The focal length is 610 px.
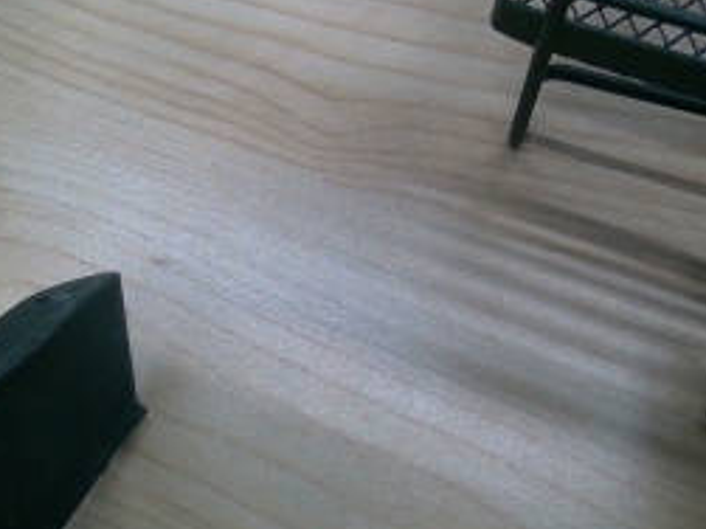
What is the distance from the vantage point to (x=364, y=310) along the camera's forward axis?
10.3cm

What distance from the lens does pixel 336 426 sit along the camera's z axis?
95mm

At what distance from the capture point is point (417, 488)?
0.296 ft

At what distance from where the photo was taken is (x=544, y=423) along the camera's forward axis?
93 millimetres

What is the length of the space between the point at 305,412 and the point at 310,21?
85 mm

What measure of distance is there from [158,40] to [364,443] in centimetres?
9.5

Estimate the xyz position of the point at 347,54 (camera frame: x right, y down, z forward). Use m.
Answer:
(-0.001, -0.044, 0.128)

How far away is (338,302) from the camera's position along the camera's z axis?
0.10 m

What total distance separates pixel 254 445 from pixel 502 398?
39mm

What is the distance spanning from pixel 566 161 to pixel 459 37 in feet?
0.12

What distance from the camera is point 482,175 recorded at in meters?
0.11

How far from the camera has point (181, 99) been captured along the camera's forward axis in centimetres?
12.5

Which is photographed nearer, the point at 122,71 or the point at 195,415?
the point at 195,415

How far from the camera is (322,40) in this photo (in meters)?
0.13

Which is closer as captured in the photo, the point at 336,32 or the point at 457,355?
the point at 457,355

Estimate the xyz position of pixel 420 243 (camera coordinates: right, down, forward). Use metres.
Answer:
(0.012, -0.004, 0.108)

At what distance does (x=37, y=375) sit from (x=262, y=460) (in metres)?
0.04

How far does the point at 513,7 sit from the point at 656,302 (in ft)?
0.18

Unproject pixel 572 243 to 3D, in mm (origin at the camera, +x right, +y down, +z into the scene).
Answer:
(39, -4, 107)

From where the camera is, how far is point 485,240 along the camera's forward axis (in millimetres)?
108

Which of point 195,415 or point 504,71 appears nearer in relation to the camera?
point 195,415
